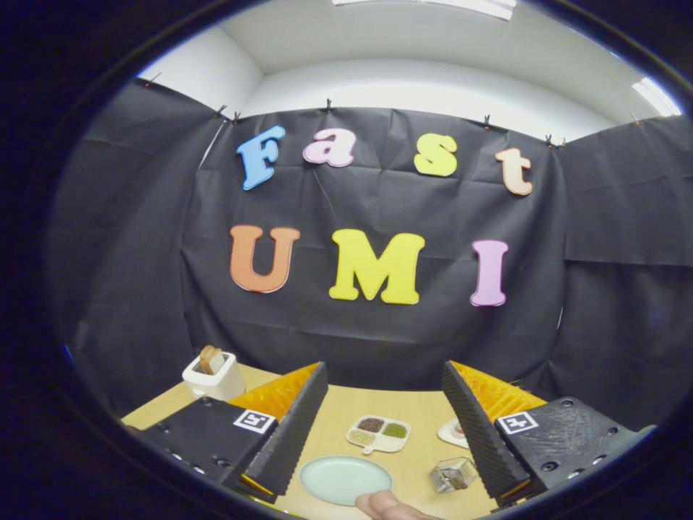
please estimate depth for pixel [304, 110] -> The depth is 38.3 inches.
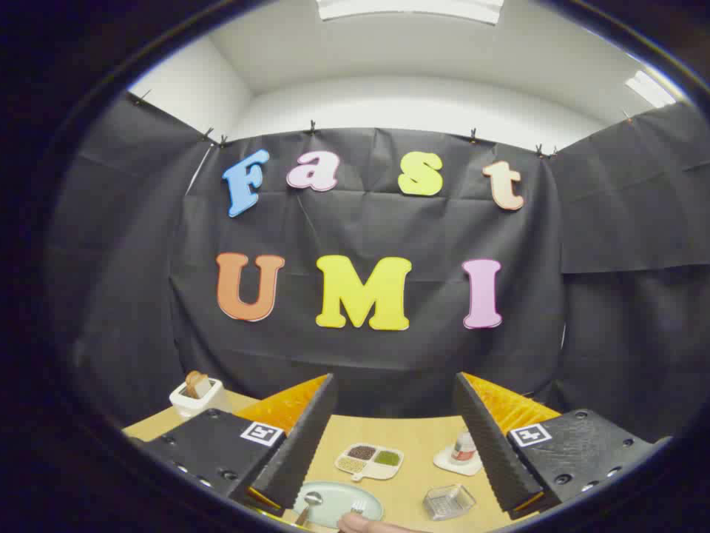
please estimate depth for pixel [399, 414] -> The depth is 29.6 inches.
